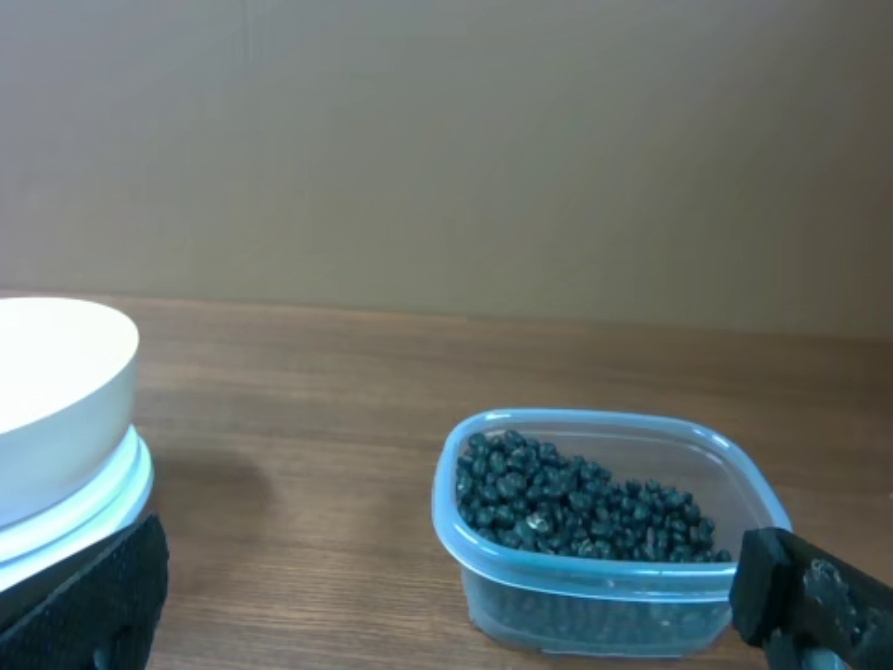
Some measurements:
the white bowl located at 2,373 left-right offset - 28.3 centimetres left.
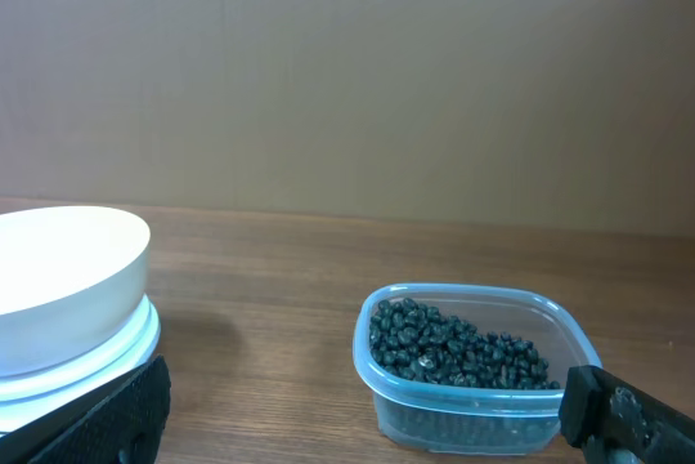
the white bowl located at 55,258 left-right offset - 28.3 centimetres left.
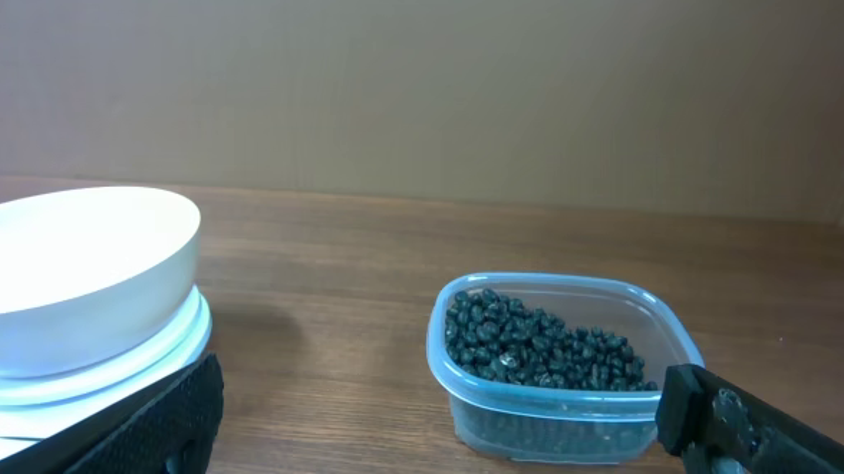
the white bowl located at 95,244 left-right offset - 28.4 centimetres left.
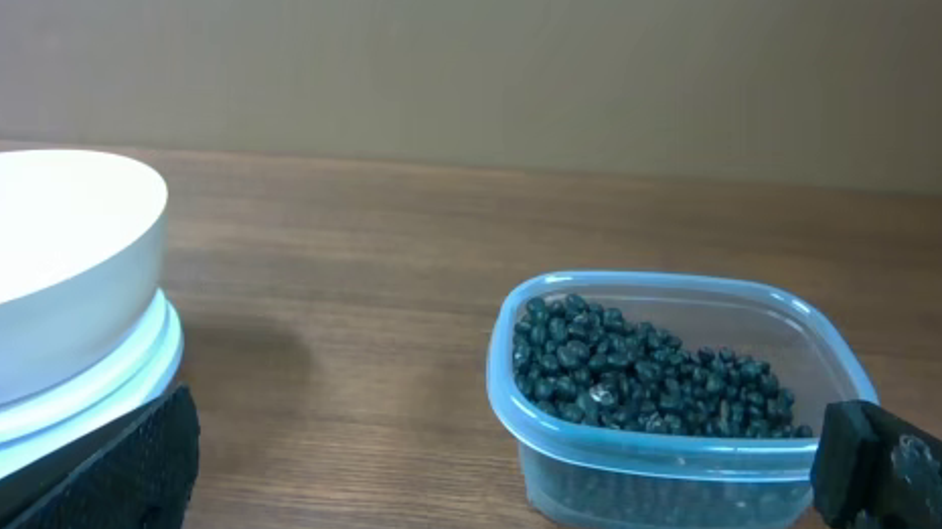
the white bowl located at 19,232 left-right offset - 28.4 centimetres left.
